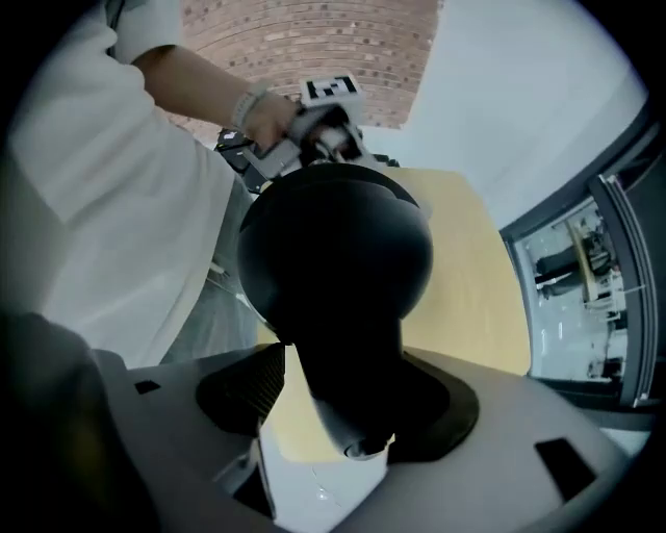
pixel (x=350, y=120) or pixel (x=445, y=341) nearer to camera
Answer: pixel (x=350, y=120)
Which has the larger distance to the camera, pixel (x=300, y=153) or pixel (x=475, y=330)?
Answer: pixel (x=475, y=330)
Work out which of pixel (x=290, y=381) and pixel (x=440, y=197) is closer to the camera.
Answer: pixel (x=290, y=381)
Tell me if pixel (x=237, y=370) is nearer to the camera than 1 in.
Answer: nope
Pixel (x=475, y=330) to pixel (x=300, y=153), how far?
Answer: approximately 16.5 in
